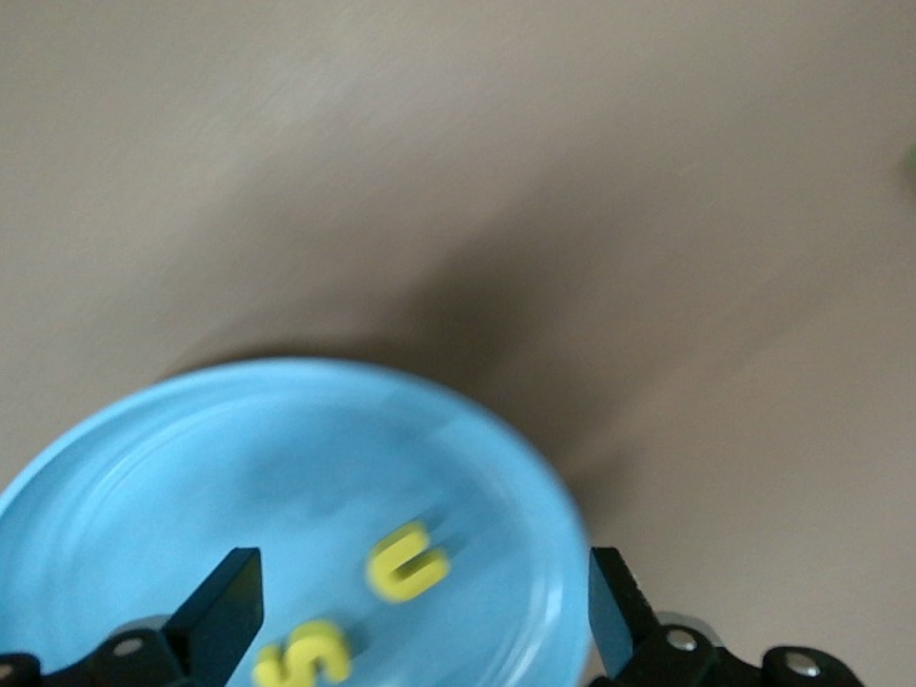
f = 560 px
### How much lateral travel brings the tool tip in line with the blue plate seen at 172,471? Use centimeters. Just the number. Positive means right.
-8.2

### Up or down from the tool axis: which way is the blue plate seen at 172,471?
up

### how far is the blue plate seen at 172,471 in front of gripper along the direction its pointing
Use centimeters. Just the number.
1.2

